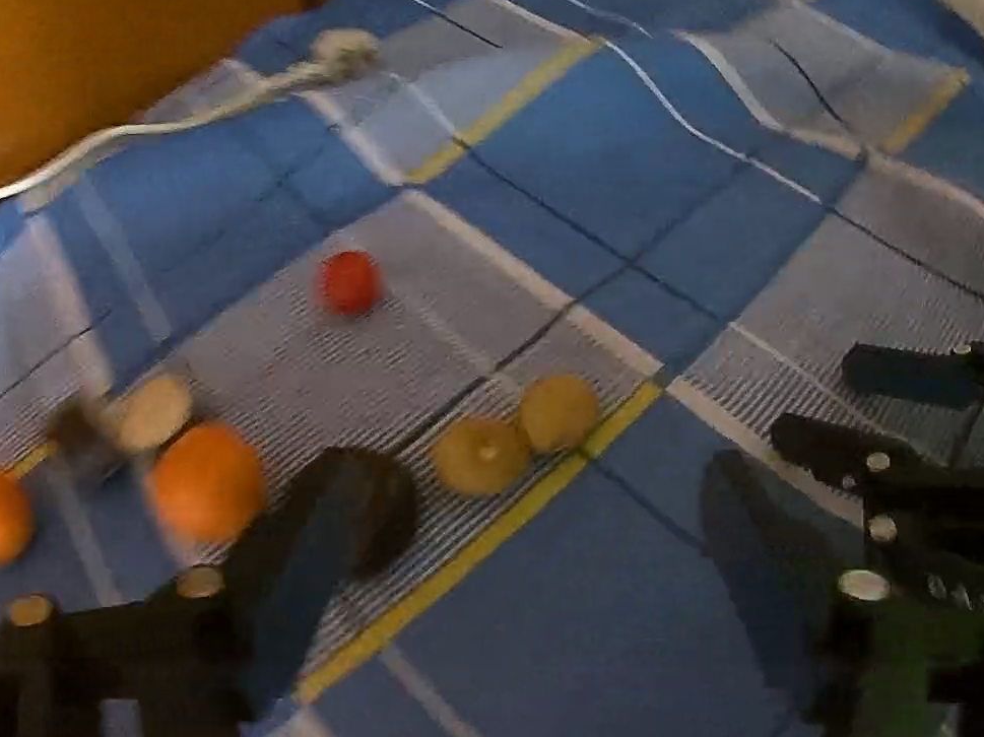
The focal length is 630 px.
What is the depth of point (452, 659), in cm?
16.6
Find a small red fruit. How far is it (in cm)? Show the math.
Location: (350, 282)
Edges: (350, 251), (350, 315)
Size in the image = 315 - 251 = 64 px
Physical size ≈ 2.6 cm
Depth = focal length · physical size / size in the image = 630 · 2.6 / 64 = 25.6 cm
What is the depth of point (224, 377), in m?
0.236
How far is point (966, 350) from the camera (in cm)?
17.9
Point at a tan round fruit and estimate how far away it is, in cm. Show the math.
Location: (480, 456)
Edges: (433, 456), (530, 456)
Size in the image = 530 - 433 = 97 px
Physical size ≈ 3.1 cm
Depth = focal length · physical size / size in the image = 630 · 3.1 / 97 = 20.1 cm
